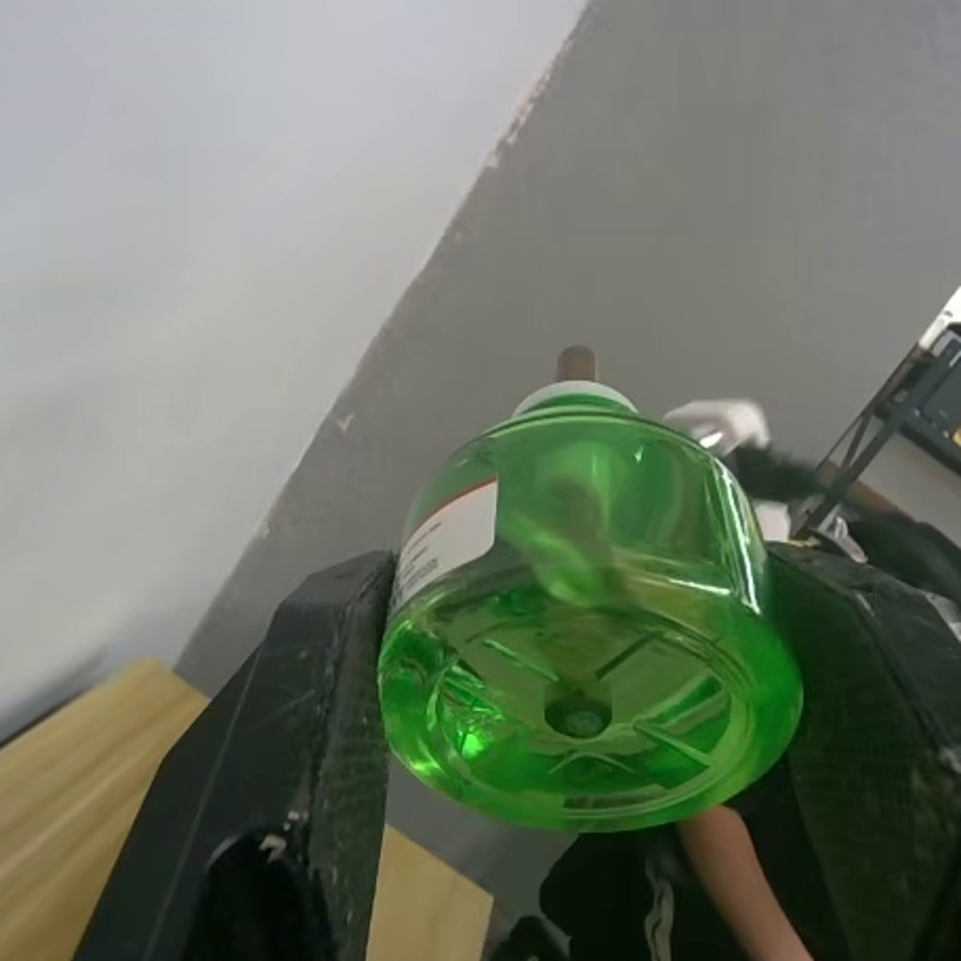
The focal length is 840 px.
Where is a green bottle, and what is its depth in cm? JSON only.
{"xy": [587, 671], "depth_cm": 8.4}
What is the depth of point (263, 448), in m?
0.605
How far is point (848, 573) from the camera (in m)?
0.082
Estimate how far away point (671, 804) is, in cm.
9.5
